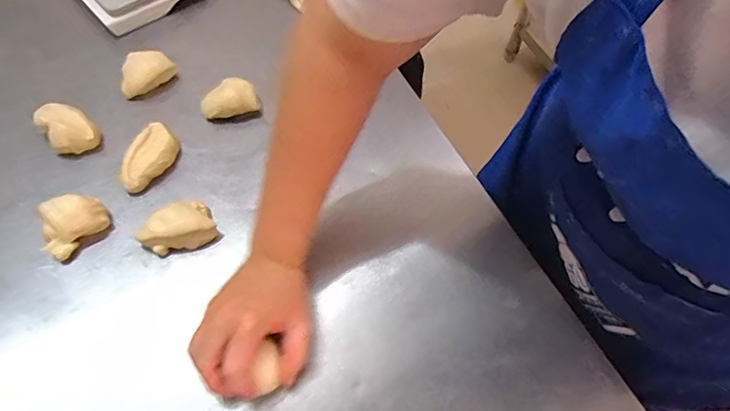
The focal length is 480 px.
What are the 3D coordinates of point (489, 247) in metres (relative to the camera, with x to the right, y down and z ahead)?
(0.139, 0.046, 0.531)

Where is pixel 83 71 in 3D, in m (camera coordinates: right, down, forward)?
(-0.386, -0.183, 0.654)

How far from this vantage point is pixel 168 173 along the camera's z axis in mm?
558

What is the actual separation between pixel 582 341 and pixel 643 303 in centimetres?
7.6

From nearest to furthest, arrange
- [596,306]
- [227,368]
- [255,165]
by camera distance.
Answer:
[227,368]
[596,306]
[255,165]

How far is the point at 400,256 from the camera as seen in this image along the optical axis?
52.8cm

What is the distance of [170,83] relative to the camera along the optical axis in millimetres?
634

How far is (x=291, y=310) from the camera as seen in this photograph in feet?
1.466

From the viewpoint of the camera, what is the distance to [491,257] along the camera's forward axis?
20.66 inches

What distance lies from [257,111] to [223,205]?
0.448 feet

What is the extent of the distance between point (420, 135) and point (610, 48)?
343 millimetres

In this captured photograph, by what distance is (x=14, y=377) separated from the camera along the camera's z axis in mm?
446

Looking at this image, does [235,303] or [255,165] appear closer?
[235,303]

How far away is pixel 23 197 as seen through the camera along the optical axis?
1.768 feet

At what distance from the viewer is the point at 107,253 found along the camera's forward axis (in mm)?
508

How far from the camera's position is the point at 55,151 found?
56.4 centimetres

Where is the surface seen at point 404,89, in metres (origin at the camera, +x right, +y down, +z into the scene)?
(0.045, -0.135, 0.551)

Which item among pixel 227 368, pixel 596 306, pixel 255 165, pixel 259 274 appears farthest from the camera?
pixel 255 165

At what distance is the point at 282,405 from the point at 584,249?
0.319 m

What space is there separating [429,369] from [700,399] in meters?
0.293

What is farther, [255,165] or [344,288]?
[255,165]

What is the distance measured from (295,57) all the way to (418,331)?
0.958 ft

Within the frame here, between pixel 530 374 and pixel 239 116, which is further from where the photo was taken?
pixel 239 116
